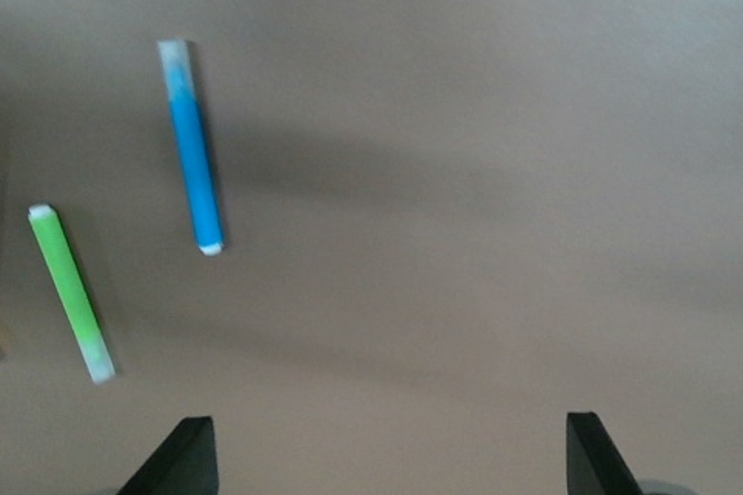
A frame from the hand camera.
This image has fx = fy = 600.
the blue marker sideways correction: 5.1 inches left
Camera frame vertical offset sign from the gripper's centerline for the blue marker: up
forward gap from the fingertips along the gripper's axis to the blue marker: 7.9 inches
